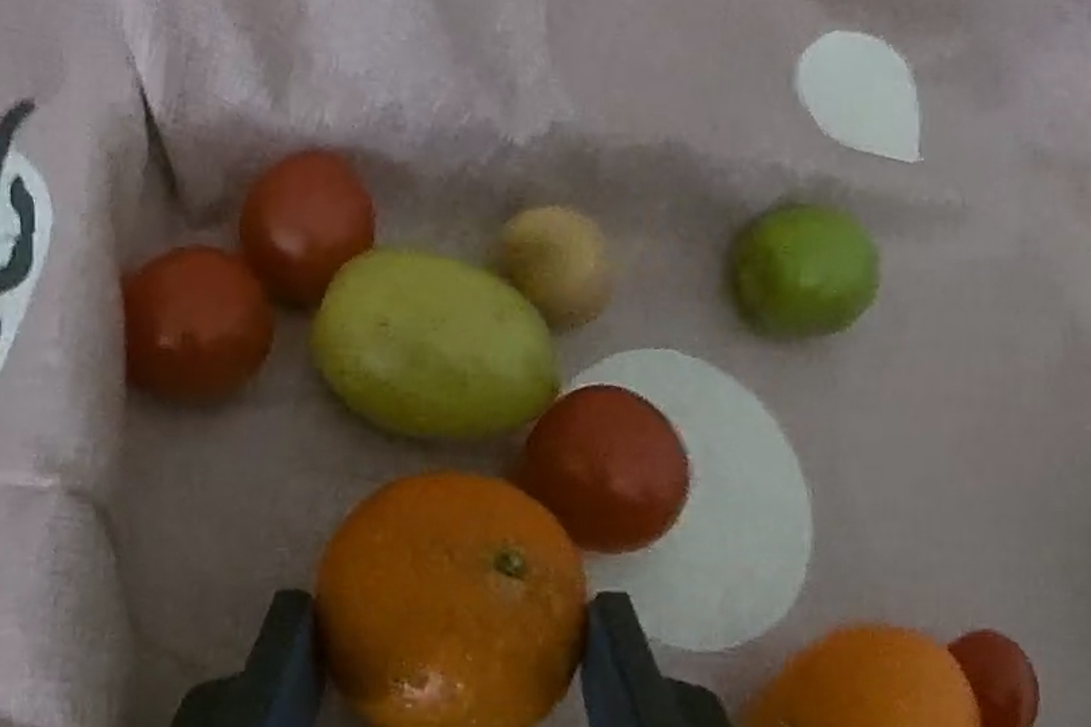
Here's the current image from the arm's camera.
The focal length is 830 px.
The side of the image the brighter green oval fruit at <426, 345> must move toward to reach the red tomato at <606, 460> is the right.
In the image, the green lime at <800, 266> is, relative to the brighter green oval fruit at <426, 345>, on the right.
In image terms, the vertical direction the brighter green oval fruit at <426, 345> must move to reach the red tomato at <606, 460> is down.
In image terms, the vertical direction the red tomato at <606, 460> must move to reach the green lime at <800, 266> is up.
